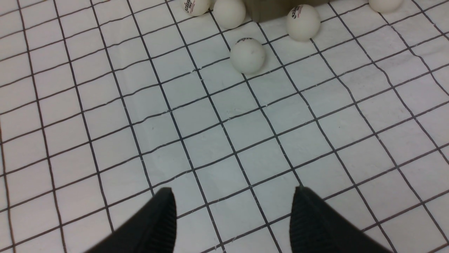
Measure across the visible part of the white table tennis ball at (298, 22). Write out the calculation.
True size: about 3.9 cm
Edges: (286, 22), (320, 22)
Size in the image = 320 - 286 = 34 px
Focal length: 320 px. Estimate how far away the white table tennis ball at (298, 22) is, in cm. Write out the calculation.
Distance = focal length * true size / size in the image = 320 * 3.9 / 34 = 36.7 cm
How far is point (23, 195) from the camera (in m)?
0.336
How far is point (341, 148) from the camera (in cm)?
33.3
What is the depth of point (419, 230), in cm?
29.6
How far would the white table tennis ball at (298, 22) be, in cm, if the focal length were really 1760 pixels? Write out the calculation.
Distance = focal length * true size / size in the image = 1760 * 3.9 / 34 = 201.9 cm
